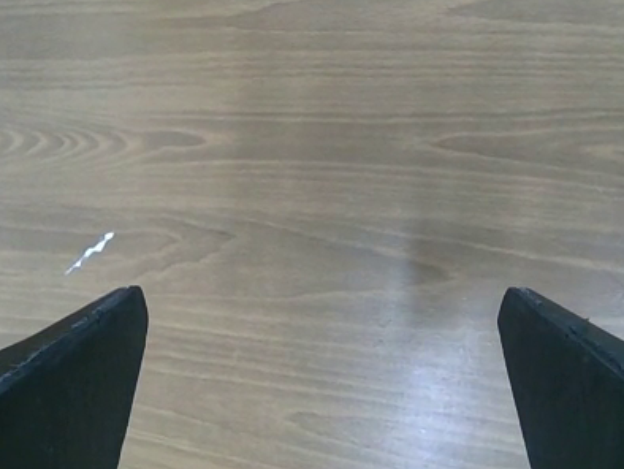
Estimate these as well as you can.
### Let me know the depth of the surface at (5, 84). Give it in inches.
Maybe 18.7 inches.

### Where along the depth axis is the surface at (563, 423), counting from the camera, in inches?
Somewhere near 4.4 inches.

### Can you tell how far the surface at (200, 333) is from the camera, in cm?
About 38.9 centimeters.

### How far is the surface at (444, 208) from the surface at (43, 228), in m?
It comes to 0.281 meters.

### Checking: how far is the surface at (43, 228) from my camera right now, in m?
Around 0.443 meters.

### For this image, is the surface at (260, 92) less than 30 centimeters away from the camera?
Nope.

